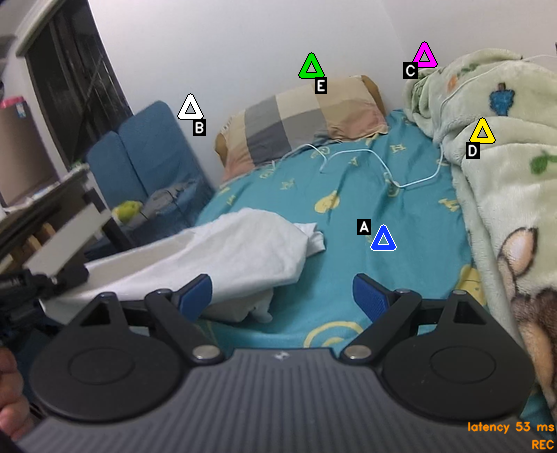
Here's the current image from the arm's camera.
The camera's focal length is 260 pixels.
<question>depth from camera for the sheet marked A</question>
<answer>41.0 cm</answer>
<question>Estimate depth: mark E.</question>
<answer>115.7 cm</answer>
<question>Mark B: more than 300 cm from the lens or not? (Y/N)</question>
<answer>N</answer>
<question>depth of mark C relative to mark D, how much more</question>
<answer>64.9 cm</answer>
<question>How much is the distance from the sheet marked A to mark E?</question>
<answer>109.5 cm</answer>
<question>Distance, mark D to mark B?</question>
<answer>138.4 cm</answer>
